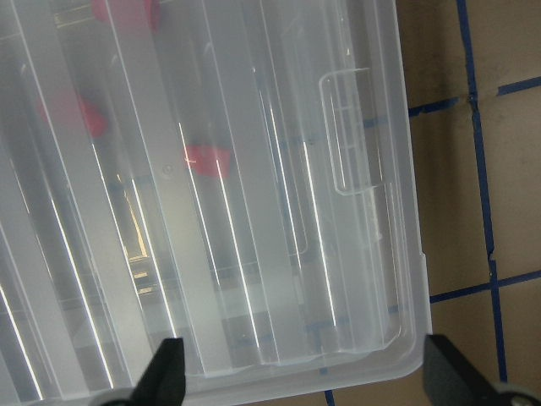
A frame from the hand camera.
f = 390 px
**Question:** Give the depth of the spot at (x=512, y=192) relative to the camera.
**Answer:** 0.475 m

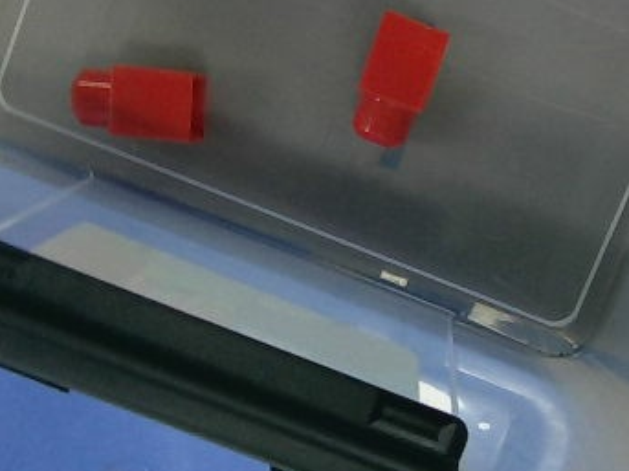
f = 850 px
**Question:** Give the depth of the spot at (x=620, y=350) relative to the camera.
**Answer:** 0.394 m

